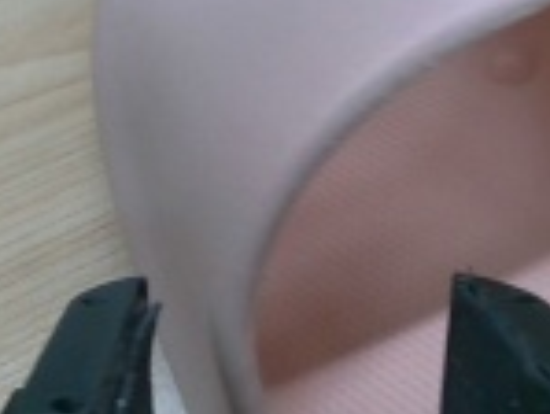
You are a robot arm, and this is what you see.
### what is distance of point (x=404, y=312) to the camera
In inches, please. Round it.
It's about 6 inches away.

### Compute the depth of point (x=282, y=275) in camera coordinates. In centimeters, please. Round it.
Estimated at 16 centimeters.

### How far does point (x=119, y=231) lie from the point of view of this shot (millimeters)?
The camera is 182 millimeters from point (x=119, y=231).

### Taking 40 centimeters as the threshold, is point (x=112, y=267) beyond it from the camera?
nope

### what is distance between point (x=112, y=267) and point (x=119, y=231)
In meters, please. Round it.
Best guess: 0.01 meters.

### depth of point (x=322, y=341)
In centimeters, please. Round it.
About 15 centimeters.

